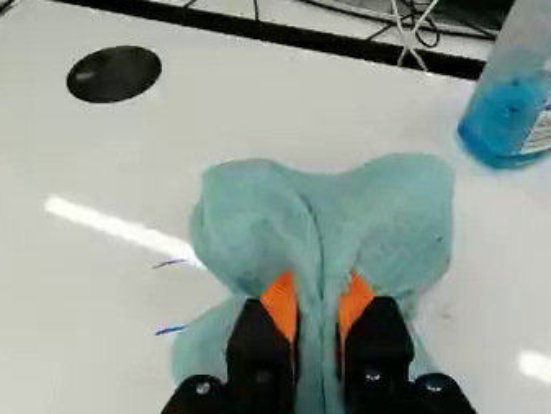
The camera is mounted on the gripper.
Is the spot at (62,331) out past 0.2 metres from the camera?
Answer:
Yep
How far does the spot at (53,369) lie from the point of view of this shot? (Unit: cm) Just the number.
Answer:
24.1
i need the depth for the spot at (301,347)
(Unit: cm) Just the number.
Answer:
13.4
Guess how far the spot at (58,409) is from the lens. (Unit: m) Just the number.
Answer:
0.227
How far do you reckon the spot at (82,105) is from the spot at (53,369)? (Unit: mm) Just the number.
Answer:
241
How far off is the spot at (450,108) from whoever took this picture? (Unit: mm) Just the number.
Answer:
346
